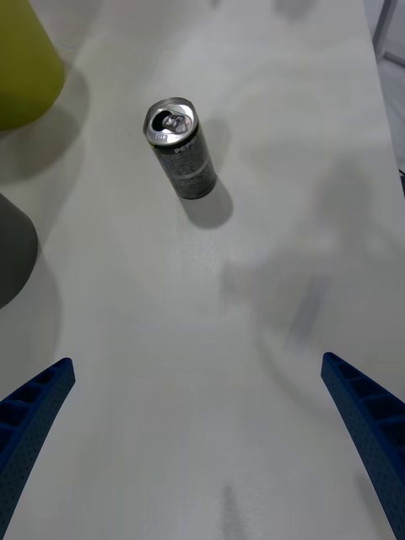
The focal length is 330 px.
### Not the length, the width: how wide is the can? (in inches) Leave out the unit.
2.0

### Before I go further, how long is the can? (in inches) Leave out the unit.
4.4

### Work out which of the can and the green bin is closer to the camera.
can

